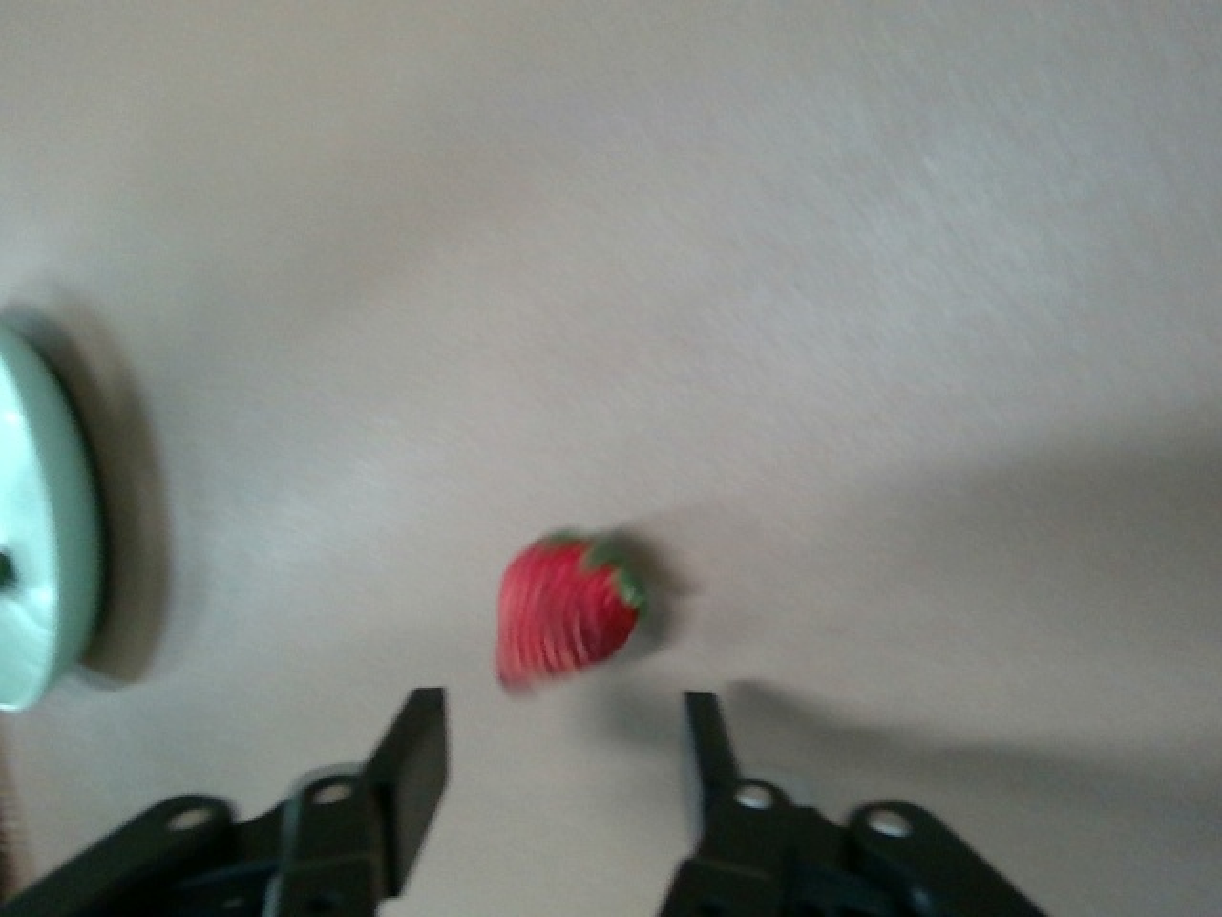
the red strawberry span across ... 3.4 centimetres.
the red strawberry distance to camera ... 16.0 centimetres.
